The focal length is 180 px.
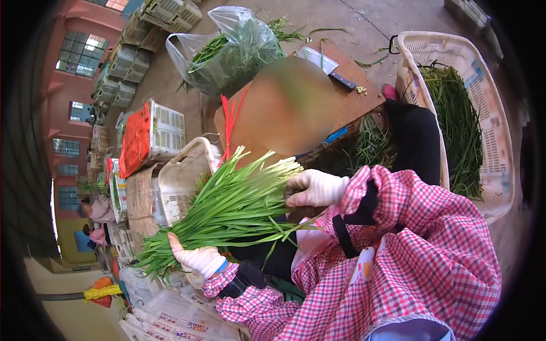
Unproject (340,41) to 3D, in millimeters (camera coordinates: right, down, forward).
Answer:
(443, -761, 791)

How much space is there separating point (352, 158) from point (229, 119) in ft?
1.882

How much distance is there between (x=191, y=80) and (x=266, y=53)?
478 millimetres

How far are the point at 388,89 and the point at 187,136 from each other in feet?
5.035

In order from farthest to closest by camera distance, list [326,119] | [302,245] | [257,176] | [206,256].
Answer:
1. [326,119]
2. [302,245]
3. [257,176]
4. [206,256]

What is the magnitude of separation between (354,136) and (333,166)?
0.176 m

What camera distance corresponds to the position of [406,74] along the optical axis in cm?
41.4

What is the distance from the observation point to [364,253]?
10.49 inches

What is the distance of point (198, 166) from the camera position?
0.983 meters

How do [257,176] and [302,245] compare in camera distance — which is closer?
[257,176]

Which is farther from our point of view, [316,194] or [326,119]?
[326,119]

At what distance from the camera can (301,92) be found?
0.577 metres

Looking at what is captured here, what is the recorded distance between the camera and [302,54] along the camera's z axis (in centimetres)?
57.3

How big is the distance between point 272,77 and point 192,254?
662 millimetres

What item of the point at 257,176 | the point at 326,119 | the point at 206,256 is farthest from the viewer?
the point at 326,119

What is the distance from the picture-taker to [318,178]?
0.307m

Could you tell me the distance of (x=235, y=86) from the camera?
34.48 inches

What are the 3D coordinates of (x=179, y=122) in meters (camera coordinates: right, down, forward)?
(-0.769, -0.385, 1.365)

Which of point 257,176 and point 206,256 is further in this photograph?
point 257,176

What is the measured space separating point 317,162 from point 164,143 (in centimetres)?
108.6

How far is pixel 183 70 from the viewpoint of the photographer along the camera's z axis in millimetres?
849

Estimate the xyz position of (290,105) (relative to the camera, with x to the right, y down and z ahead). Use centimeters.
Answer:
(8.3, -21.8, 59.1)

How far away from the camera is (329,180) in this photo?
0.299m
